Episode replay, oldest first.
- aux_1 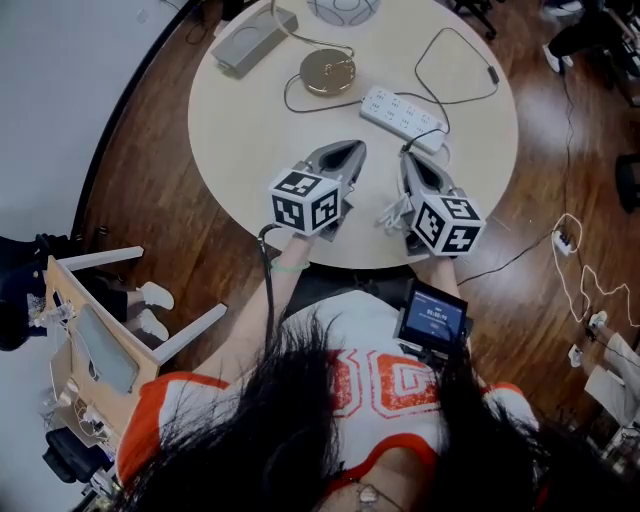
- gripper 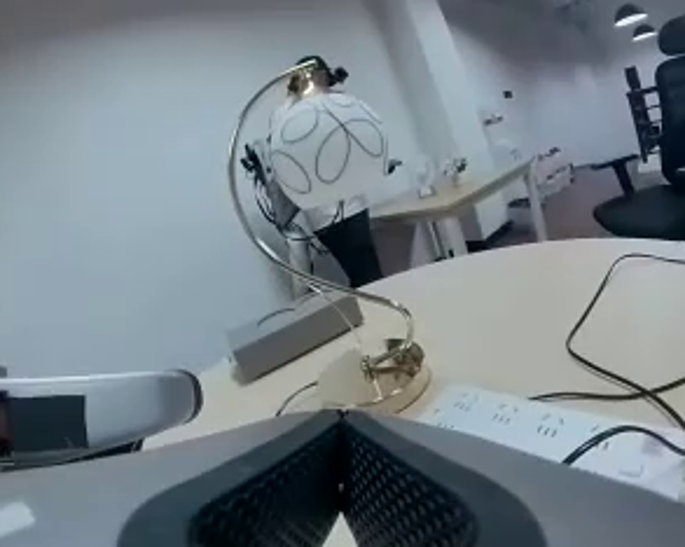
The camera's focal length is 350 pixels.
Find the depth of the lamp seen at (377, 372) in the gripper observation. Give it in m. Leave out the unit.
0.440
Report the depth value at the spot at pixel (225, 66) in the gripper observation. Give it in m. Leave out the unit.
1.857
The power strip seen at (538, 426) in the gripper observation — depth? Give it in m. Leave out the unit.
0.252
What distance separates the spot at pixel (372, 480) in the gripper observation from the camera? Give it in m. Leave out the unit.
0.091
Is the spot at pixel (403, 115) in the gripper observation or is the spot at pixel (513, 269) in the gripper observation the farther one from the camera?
spot at pixel (403, 115) in the gripper observation
